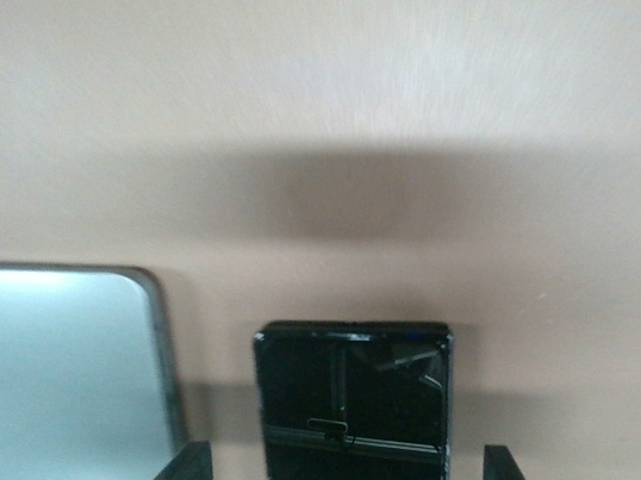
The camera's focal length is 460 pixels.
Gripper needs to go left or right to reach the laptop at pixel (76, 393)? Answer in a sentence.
The side of the gripper that the laptop at pixel (76, 393) is on is the left.
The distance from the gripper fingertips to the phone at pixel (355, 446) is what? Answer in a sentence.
Measured from the fingertips, the phone at pixel (355, 446) is 0.7 cm away.
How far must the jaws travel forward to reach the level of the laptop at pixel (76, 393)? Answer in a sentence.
The laptop at pixel (76, 393) lies ahead of the gripper tips, along the gripper axis, by 1.3 cm.
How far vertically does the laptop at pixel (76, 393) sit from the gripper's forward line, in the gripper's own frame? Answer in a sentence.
The vertical component of the laptop at pixel (76, 393)'s offset from the gripper axis, in the wrist image, is 1.8 cm up.
